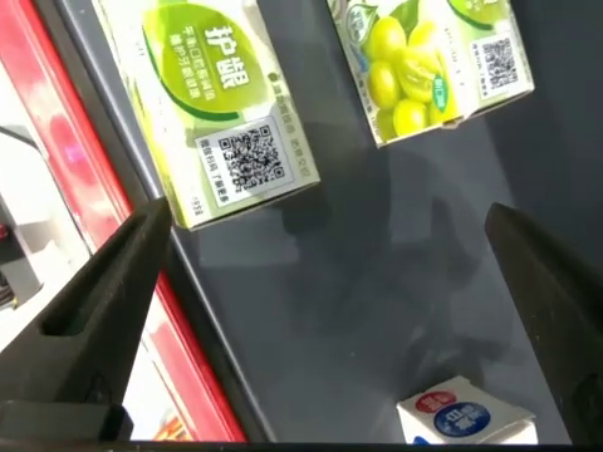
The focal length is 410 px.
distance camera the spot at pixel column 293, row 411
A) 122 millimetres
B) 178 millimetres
B) 178 millimetres
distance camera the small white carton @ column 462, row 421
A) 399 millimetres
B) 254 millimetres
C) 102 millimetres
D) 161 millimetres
D) 161 millimetres
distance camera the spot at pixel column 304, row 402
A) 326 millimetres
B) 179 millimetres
B) 179 millimetres
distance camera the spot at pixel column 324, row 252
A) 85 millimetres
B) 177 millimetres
B) 177 millimetres
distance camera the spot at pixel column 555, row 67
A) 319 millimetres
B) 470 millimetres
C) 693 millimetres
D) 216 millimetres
D) 216 millimetres
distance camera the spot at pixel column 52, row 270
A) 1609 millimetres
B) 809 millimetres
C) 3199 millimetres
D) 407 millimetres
B) 809 millimetres
